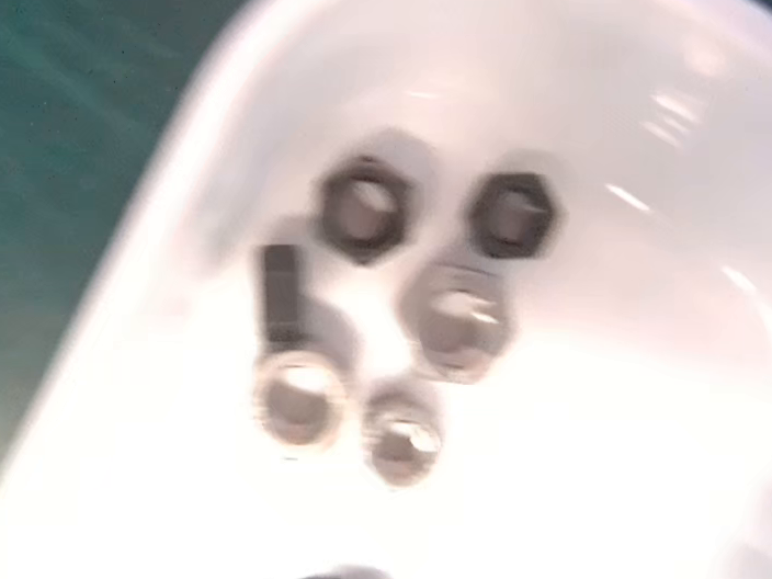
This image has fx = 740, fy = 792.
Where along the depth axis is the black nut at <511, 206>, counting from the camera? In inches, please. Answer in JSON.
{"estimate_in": 6.5}
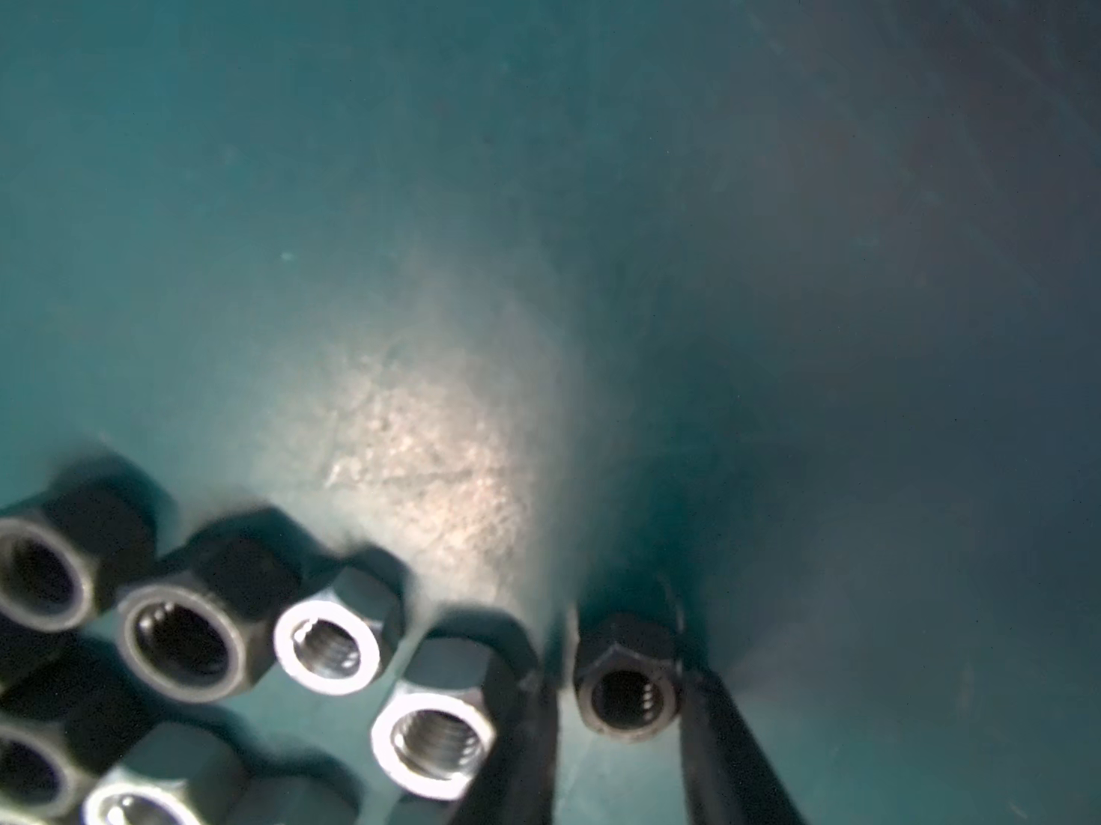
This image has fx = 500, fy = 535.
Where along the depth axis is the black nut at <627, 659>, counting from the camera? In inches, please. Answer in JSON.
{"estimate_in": 3.4}
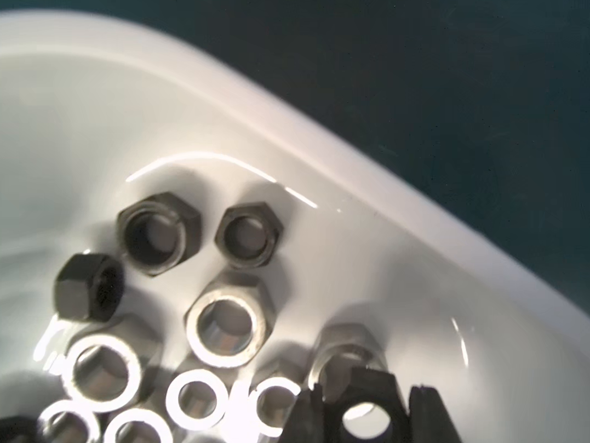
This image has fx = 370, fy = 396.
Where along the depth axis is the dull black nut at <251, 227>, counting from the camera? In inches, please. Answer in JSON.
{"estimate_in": 4.6}
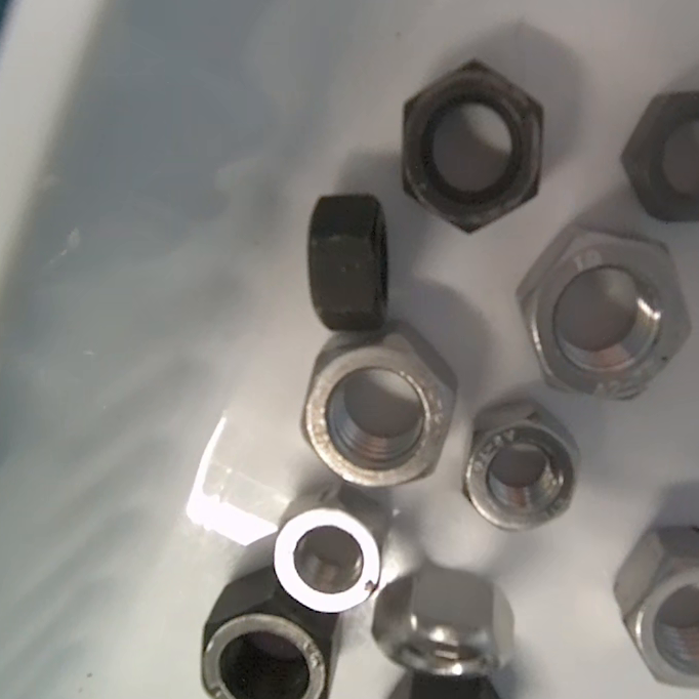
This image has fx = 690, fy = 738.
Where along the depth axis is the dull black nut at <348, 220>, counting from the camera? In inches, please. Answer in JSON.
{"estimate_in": 4.1}
